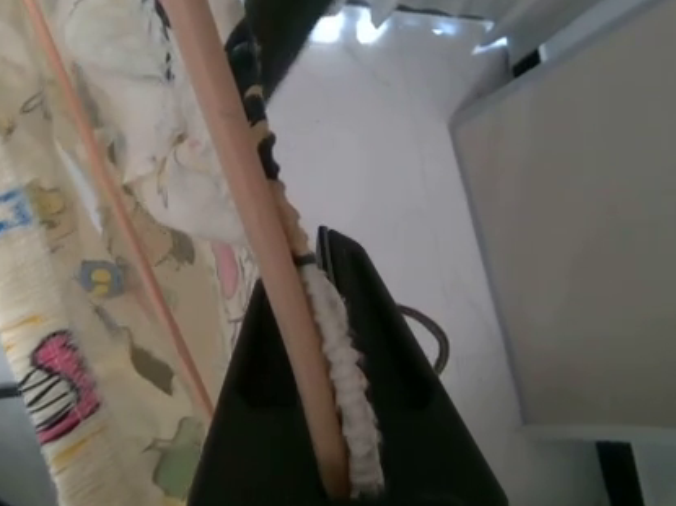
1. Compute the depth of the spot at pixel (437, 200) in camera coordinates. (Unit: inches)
53.7 inches
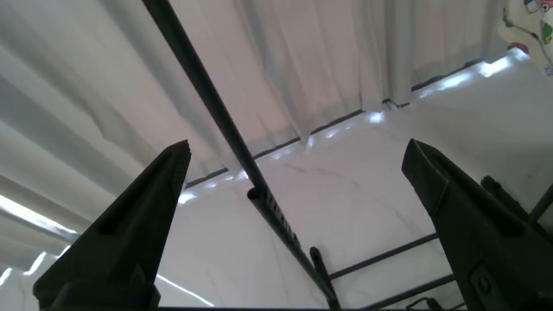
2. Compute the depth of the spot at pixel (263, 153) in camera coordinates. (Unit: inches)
59.2 inches
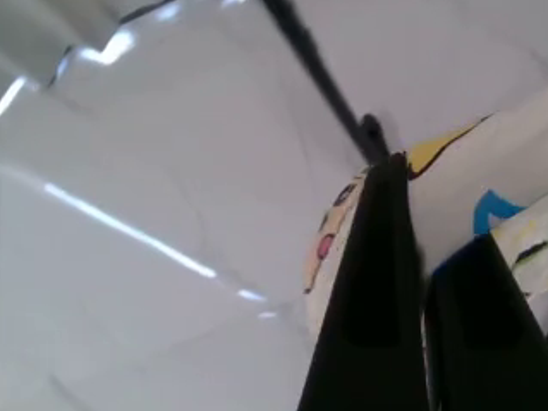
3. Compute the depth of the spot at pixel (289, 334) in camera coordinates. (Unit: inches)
41.3 inches
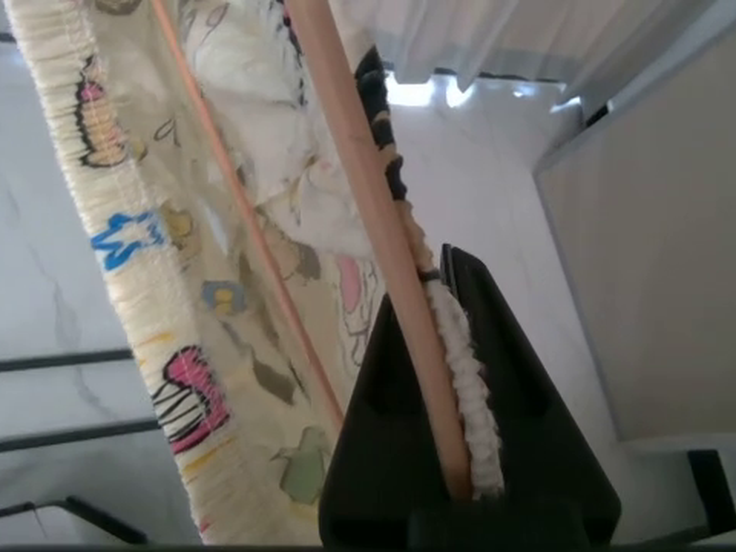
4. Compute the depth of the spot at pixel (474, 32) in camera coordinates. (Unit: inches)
50.3 inches
